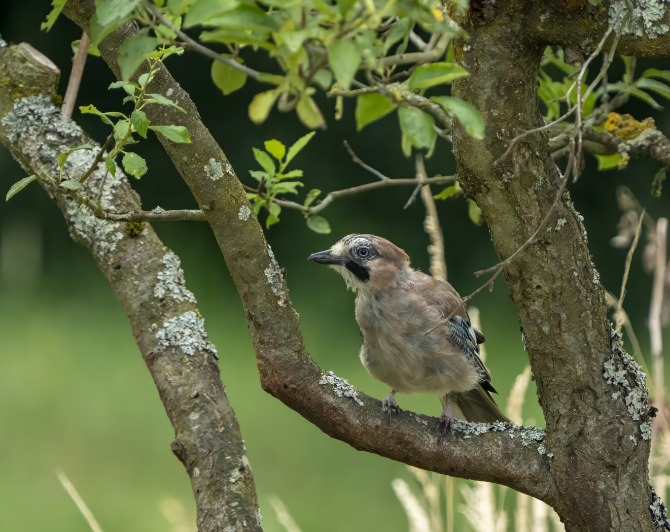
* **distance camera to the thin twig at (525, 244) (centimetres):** 70.4
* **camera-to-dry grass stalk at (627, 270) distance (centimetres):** 81.1
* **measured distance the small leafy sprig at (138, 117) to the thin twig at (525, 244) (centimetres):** 27.4
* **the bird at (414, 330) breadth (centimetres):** 11.2
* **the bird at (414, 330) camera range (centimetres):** 96.1
